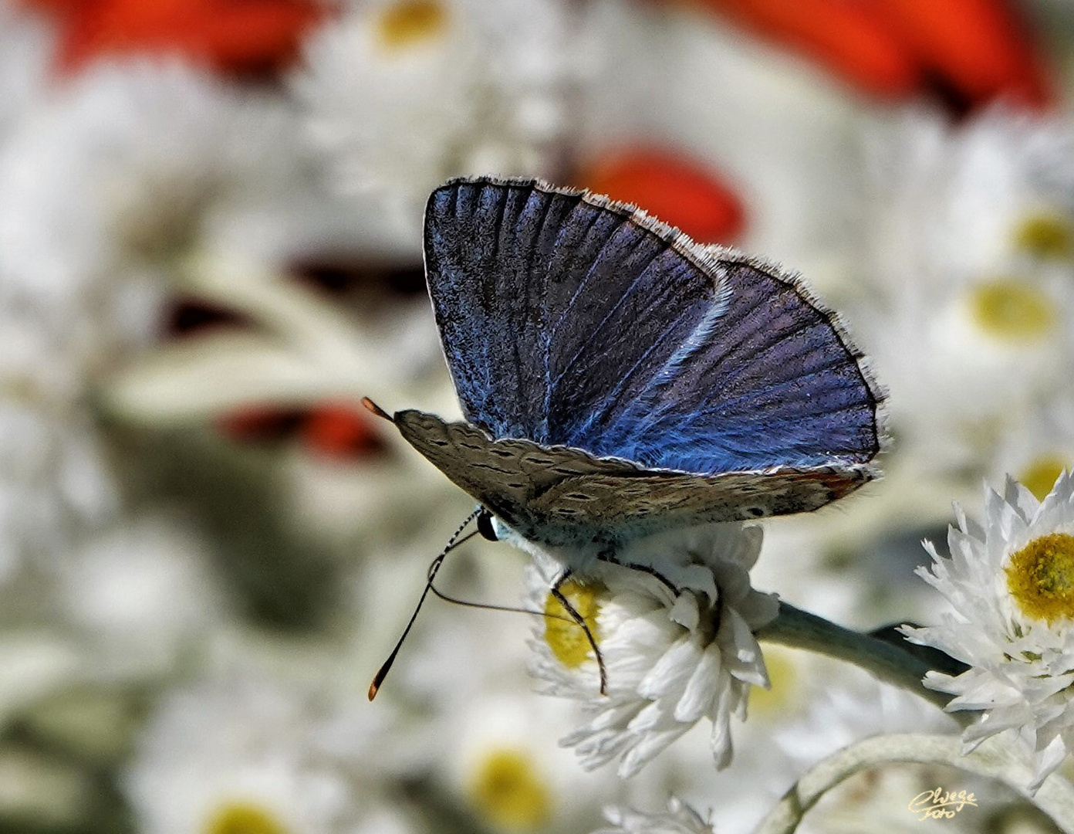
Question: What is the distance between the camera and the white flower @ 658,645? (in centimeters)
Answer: 8.3 cm.

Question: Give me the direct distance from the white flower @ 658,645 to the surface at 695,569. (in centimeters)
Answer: 0.4 cm.

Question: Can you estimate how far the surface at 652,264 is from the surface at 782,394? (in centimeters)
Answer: 0.8 cm.

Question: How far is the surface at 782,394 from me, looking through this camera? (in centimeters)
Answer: 8.3 cm.

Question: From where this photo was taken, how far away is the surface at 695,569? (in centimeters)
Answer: 8.3 cm.

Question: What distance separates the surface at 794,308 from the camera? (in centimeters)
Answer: 8.3 cm.

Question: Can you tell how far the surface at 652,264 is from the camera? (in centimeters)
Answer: 8.6 cm.

